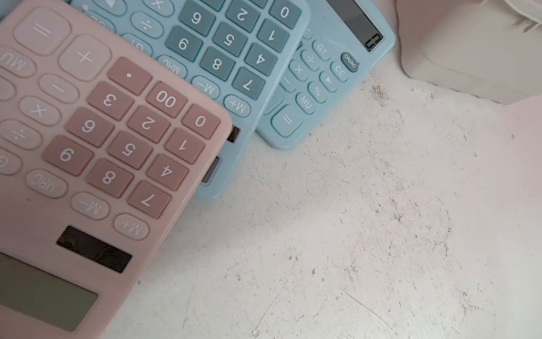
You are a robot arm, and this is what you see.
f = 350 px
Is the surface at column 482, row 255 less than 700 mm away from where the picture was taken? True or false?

true

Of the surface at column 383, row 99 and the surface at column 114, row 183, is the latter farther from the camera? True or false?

false

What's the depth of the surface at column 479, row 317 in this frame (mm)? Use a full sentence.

Looking through the camera, the surface at column 479, row 317 is about 292 mm away.

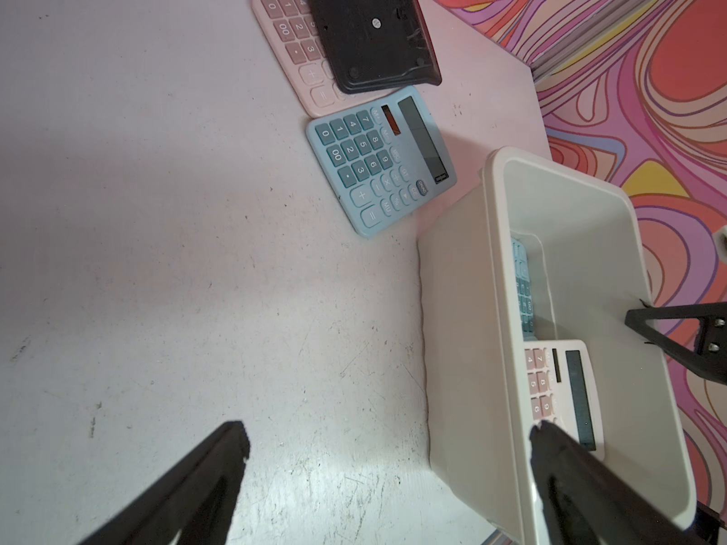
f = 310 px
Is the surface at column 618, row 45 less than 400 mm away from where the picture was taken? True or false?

false

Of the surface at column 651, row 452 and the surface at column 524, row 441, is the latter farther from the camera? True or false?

false

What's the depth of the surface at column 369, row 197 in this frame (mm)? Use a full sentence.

Looking through the camera, the surface at column 369, row 197 is about 315 mm away.

